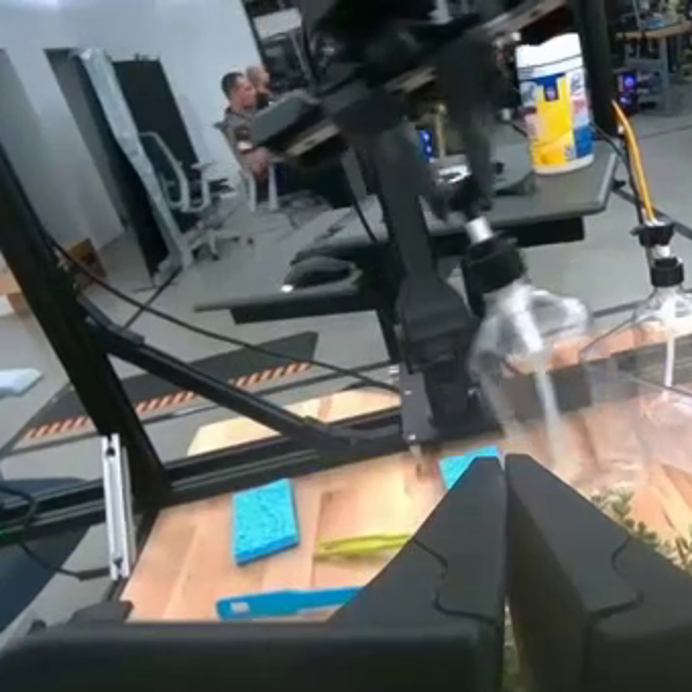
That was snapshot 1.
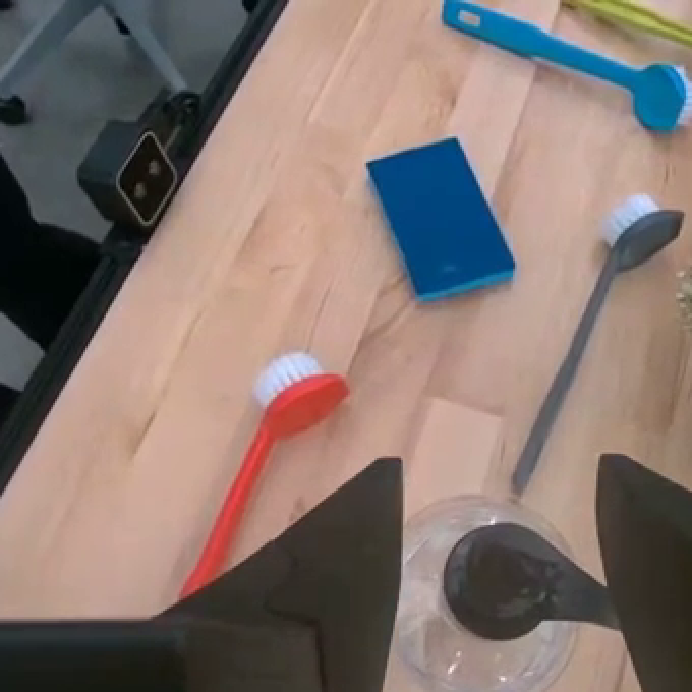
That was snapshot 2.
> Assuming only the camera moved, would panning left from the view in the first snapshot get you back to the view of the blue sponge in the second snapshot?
Yes
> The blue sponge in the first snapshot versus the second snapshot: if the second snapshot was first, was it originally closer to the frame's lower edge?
No
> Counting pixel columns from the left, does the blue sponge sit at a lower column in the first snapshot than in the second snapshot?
Yes
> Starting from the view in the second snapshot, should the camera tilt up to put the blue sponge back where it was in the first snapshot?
Yes
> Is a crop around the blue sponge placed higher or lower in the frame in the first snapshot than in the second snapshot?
Lower
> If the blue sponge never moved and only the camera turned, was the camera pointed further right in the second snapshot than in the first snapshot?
No
